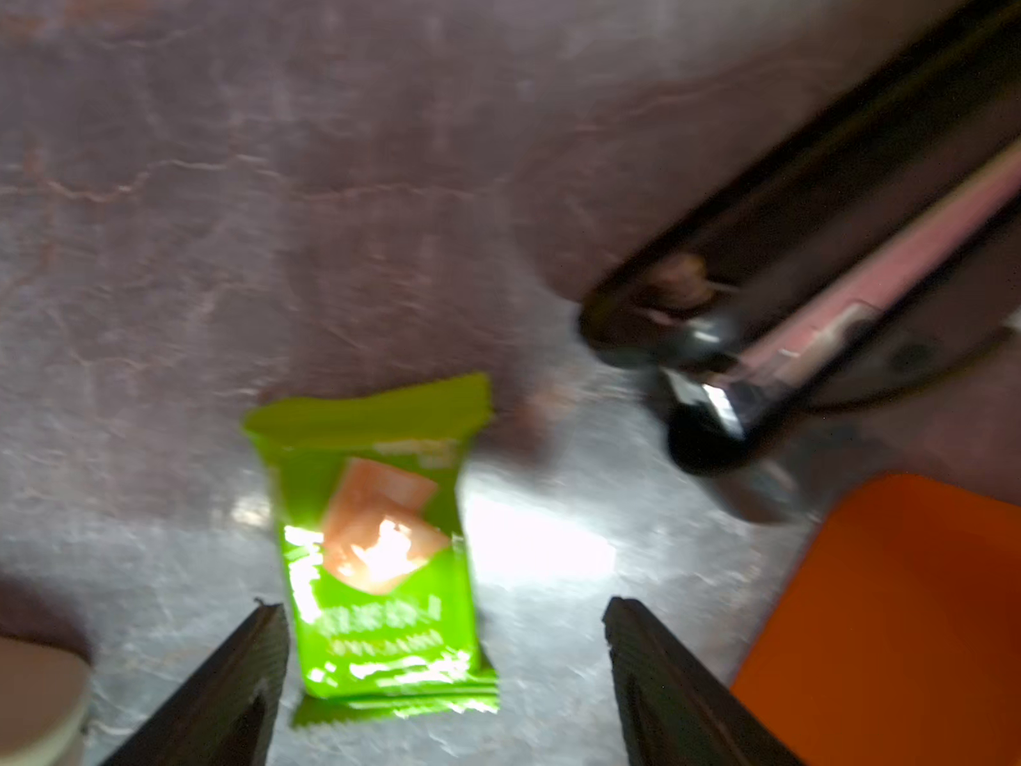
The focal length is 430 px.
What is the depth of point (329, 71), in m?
0.084
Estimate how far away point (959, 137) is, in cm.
7.4
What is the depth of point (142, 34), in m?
0.080
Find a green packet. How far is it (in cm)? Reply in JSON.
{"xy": [361, 460], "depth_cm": 9.1}
